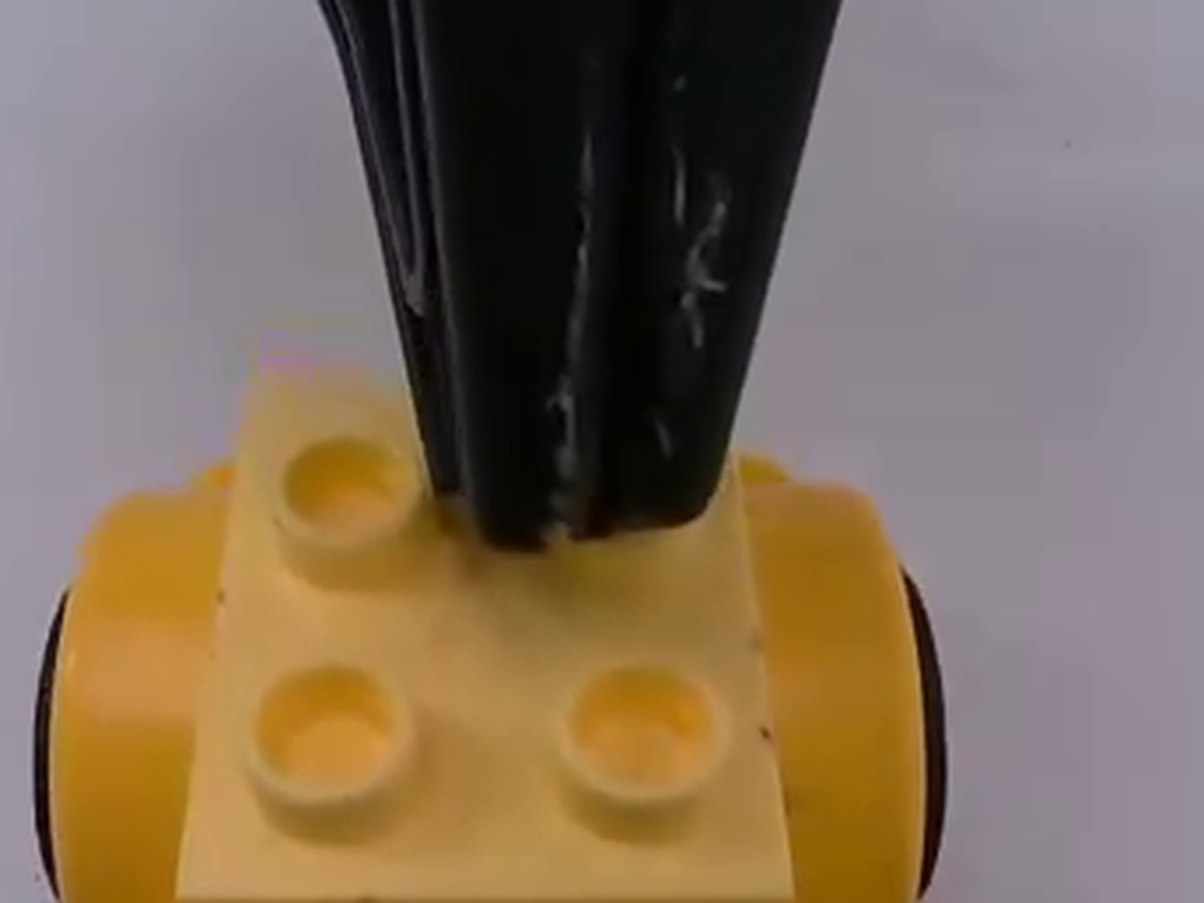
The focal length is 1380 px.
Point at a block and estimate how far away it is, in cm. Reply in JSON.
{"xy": [488, 799], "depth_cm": 7.4}
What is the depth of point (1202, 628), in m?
0.122
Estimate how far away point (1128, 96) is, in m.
0.167
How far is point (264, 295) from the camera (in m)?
0.149
